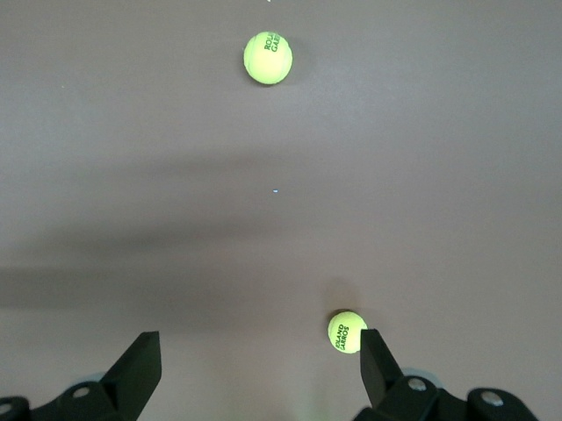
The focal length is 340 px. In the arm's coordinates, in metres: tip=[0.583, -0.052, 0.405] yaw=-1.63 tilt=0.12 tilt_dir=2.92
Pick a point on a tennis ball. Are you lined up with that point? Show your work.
Tennis ball: pixel (268, 56)
Where the gripper would land: (278, 190)
Offset right in the image ≈ -0.012 m
Offset up in the image ≈ 0.195 m
Image right, in the arm's axes = (cos(yaw), sin(yaw)) = (cos(-1.63), sin(-1.63)) = (-0.059, -0.998)
Image up, in the arm's axes = (-sin(yaw), cos(yaw)) = (0.998, -0.059)
Move = offset right * image right + offset up * image up = -0.012 * (-0.059, -0.998) + 0.195 * (0.998, -0.059) = (0.195, 0.000) m
Target = tip + move = (0.583, -0.052) + (0.195, 0.000) = (0.778, -0.052) m
Length of the move = sqrt(0.195^2 + 0.000^2) = 0.195 m
Lined up (within 0.02 m)? 0.195 >= 0.02, so no
